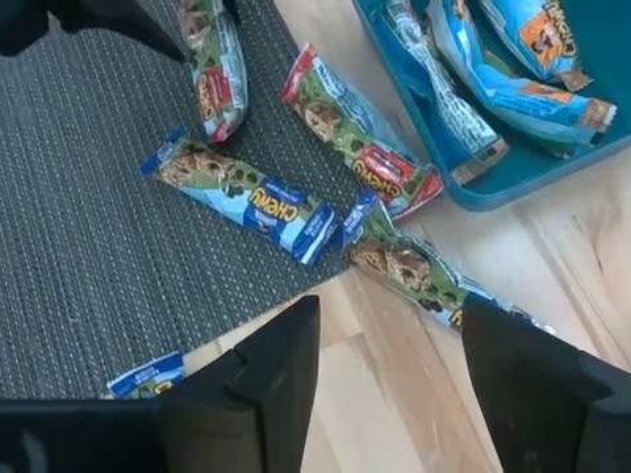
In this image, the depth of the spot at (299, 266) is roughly 273 millimetres.
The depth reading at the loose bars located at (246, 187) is 273 millimetres.
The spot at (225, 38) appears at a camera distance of 300 millimetres.
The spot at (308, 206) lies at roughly 261 millimetres from the camera.
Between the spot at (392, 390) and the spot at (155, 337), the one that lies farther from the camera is the spot at (155, 337).
